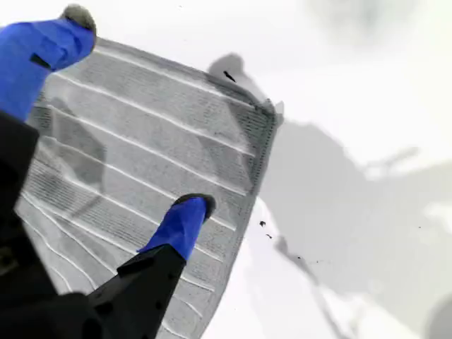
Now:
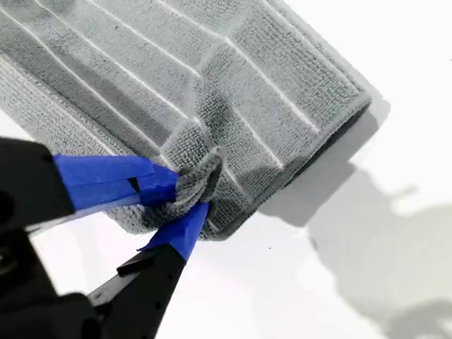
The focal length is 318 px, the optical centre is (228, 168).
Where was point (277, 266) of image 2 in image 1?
out of view
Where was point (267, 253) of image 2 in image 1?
out of view
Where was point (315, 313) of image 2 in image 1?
out of view
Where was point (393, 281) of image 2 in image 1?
out of view
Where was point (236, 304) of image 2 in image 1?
out of view
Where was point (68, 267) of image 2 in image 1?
out of view
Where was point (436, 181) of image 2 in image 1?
out of view
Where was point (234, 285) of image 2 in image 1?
out of view
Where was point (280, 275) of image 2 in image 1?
out of view
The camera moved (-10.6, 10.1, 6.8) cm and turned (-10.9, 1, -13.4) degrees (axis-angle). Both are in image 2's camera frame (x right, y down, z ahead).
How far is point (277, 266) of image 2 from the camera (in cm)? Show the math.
In image 1: out of view, so can't triangulate
Depth ~ 20.0 cm
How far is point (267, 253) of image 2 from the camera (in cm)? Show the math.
In image 1: out of view, so can't triangulate
Depth ~ 20.2 cm
